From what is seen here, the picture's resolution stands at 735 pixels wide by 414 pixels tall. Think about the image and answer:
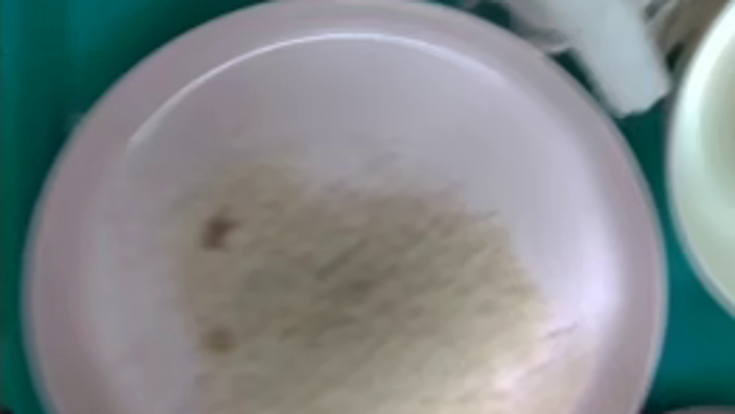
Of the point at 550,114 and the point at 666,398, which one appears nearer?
the point at 550,114

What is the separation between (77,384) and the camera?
0.289 m

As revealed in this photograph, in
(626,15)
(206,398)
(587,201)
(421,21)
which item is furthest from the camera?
(206,398)

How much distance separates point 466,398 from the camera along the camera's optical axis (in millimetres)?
298

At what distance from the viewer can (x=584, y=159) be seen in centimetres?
26.8

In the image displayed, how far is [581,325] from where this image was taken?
0.955ft

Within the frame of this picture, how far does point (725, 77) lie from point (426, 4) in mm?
82

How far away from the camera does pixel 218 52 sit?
10.16 inches

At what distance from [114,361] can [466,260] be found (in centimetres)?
11.2

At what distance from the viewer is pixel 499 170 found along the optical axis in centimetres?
27.6

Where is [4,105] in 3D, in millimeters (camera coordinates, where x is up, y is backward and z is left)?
(29, -270, 102)

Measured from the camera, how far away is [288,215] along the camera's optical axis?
281 millimetres

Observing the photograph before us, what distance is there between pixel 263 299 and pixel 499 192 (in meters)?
0.079

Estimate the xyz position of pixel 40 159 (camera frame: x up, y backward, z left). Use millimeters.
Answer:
(15, -280, 95)

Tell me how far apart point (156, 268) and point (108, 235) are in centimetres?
1.7

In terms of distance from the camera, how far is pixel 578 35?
228 mm

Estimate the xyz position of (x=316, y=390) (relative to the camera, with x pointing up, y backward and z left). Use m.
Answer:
(-0.057, -0.295, 0.015)

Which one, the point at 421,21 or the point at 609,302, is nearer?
the point at 421,21

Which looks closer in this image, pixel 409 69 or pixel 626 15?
pixel 626 15

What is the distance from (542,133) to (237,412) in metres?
0.130

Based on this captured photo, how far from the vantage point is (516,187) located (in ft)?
0.911

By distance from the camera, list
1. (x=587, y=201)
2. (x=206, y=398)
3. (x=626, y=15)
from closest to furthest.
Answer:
(x=626, y=15) < (x=587, y=201) < (x=206, y=398)

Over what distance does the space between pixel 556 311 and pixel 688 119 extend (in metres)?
0.085
